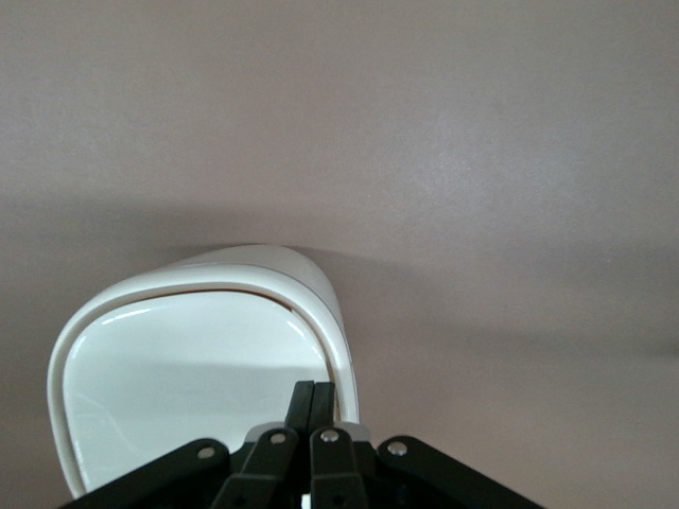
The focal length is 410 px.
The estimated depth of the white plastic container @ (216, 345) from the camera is 161mm.
